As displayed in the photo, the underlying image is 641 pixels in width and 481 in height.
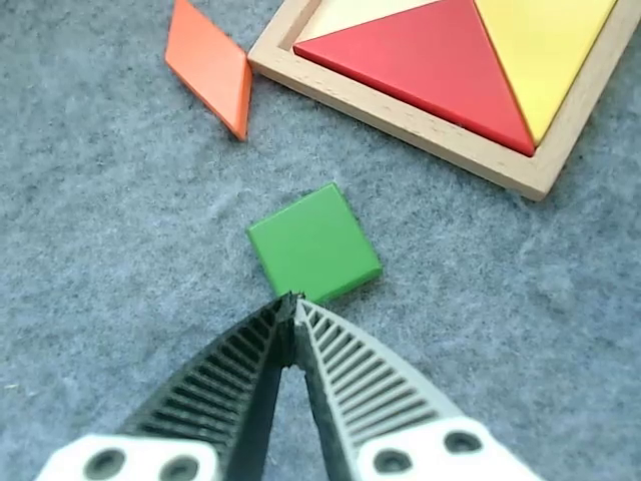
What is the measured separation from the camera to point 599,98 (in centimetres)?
15.7

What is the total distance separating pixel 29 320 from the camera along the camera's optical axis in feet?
0.566

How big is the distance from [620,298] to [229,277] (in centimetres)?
12.7

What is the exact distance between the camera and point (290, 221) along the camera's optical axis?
15.5 centimetres

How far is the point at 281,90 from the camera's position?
0.181 metres

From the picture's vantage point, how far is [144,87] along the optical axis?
19.3 cm

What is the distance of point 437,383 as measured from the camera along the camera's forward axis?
0.464 ft

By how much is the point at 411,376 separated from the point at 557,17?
0.143 meters

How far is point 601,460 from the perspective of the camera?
0.128 meters

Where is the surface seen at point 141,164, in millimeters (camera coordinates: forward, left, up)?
(182, 71, 30)

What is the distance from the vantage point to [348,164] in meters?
0.167

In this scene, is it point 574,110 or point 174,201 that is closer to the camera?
point 574,110

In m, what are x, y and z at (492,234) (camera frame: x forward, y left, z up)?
(0.151, -0.058, 0.002)

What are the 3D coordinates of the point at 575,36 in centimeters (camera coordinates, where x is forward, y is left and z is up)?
(15.6, -8.8, 7.0)

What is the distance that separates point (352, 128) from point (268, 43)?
0.155 ft

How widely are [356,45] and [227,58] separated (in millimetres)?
50

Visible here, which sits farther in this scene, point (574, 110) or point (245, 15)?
point (245, 15)

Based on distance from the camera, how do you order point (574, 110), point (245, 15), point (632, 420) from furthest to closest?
point (245, 15) → point (574, 110) → point (632, 420)

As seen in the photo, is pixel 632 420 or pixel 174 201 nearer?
pixel 632 420

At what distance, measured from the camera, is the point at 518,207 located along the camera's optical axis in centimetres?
15.2

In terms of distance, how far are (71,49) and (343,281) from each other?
0.544 ft

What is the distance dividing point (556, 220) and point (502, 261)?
2.2 centimetres

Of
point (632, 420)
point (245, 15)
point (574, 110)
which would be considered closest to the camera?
point (632, 420)
